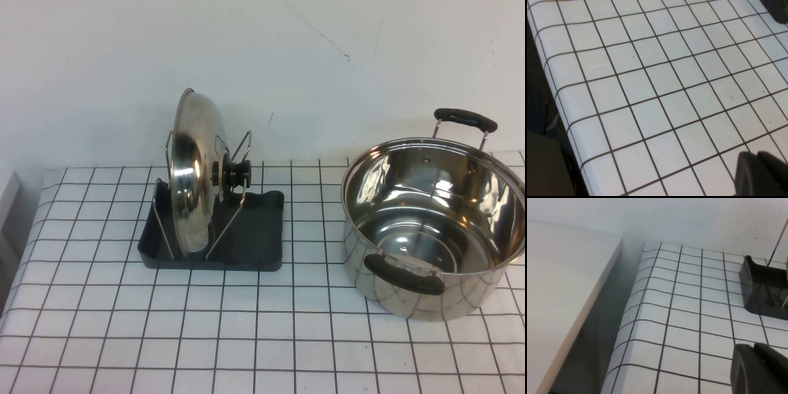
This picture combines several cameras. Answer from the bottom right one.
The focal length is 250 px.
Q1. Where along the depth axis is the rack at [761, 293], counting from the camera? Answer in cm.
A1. Looks like 48.3 centimeters.

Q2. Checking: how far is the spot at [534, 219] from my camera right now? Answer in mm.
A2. Roughly 593 millimeters.

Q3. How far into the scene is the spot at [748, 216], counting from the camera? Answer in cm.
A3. 53.2 centimeters from the camera.

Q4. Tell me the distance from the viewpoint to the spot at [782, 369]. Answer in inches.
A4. About 3.4 inches.

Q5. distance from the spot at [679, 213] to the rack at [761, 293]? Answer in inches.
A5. Looks like 9.6 inches.

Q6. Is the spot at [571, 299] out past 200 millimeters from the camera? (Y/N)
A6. Y

